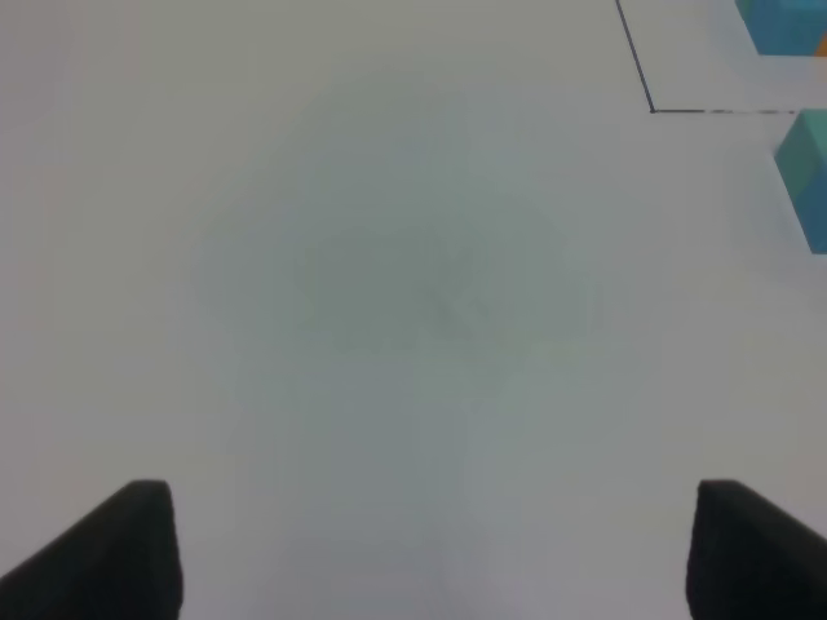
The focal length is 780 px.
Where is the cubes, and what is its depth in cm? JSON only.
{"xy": [808, 175], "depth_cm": 47.6}
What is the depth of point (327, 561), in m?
0.340
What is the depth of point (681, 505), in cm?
36.7
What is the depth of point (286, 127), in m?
0.491
